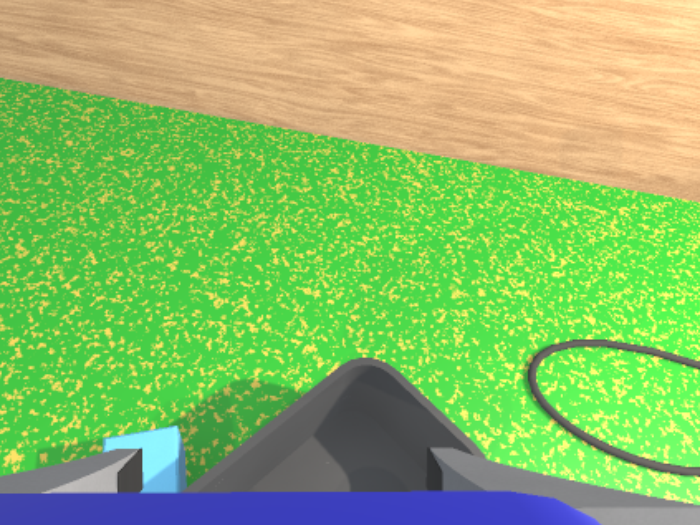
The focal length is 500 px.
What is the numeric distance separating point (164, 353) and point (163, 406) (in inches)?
1.36

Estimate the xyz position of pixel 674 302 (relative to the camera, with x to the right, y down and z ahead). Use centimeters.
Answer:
(24.3, 3.0, 38.5)

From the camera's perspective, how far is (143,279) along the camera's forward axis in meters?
0.335

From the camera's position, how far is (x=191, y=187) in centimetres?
39.8

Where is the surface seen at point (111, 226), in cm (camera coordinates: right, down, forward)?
(-17.5, -2.7, 36.2)

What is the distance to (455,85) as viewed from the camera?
0.601 m

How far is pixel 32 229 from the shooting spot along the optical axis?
350 millimetres

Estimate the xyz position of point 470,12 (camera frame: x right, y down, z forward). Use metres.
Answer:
(0.126, -0.264, 0.539)

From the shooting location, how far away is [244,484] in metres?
0.242

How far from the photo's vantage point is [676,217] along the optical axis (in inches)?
17.81

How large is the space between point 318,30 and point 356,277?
13.68 inches

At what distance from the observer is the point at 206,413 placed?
28.1 cm

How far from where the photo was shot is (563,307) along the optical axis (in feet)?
1.206

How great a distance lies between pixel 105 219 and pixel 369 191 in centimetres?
20.8

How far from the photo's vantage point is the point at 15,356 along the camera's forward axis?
28.7 centimetres

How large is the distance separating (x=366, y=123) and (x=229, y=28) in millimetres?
199

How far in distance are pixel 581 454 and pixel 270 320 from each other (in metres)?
0.204
